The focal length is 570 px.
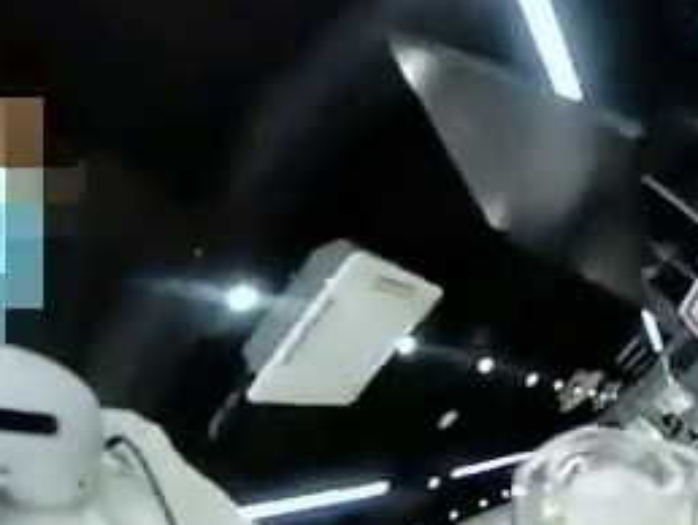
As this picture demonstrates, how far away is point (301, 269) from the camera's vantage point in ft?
9.401

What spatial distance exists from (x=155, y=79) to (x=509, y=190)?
61.34 inches

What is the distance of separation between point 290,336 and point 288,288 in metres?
0.265

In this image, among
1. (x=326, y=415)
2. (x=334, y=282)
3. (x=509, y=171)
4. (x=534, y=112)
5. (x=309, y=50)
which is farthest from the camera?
(x=326, y=415)

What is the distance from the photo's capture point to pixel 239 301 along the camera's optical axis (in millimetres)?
2866

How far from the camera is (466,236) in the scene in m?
3.474

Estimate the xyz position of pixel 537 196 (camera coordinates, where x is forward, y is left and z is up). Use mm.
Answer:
(859, -291, 108)

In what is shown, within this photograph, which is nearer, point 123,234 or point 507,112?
point 507,112

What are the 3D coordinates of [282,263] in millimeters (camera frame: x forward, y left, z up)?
(2865, 339, 1)

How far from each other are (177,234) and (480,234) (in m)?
1.935

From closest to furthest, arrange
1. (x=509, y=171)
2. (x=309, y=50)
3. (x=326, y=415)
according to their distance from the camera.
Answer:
(x=509, y=171), (x=309, y=50), (x=326, y=415)

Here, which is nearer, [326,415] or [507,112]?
[507,112]

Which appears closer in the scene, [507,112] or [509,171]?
[507,112]

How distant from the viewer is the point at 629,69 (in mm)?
3200

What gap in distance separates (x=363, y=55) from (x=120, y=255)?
1.291 m

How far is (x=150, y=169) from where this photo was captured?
217.3cm

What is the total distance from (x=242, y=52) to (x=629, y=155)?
1.822 meters

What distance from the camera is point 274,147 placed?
2.421 m

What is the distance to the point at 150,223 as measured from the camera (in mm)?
2317

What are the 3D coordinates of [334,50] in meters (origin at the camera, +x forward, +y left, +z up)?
(2.246, 0.123, 0.857)

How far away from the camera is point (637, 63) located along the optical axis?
318.3 cm

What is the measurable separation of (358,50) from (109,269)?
1356 millimetres

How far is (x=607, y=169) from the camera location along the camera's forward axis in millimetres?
608
